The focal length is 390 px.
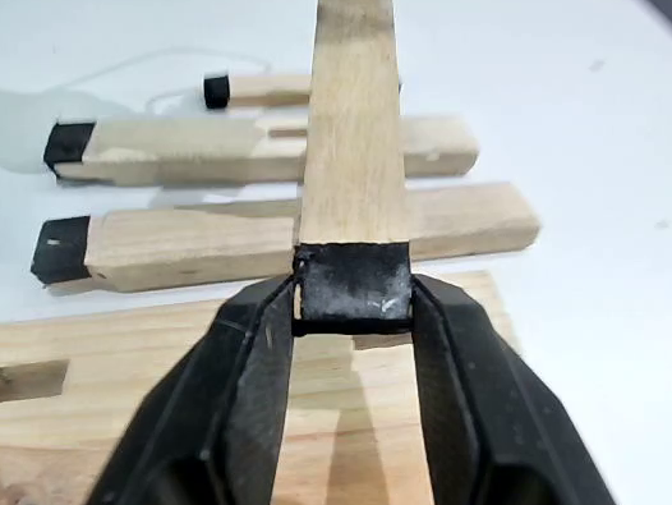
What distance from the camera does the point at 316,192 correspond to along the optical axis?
0.12 m

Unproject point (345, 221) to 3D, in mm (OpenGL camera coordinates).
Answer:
(3, 9, -108)

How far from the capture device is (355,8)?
15.2 centimetres

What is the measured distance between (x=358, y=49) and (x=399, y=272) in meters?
0.09

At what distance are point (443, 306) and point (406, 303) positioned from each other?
1.5cm

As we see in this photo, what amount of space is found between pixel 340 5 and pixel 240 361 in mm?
146

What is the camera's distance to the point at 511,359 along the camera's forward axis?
0.07 metres

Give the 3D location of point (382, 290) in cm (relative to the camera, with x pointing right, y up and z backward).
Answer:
(1.2, -1.0, -9.7)

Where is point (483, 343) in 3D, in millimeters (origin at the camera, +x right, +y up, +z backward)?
(26, -16, -67)

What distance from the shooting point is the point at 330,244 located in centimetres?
10.4

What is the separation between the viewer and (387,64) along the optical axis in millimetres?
139

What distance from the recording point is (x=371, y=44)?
143 millimetres

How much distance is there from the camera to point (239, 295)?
0.09 meters

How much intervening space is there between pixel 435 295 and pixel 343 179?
4.8 centimetres

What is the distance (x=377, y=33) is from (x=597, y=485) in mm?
149

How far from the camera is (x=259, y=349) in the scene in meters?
0.07

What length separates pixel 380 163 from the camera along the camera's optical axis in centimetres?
11.9

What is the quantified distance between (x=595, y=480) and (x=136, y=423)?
7.4cm
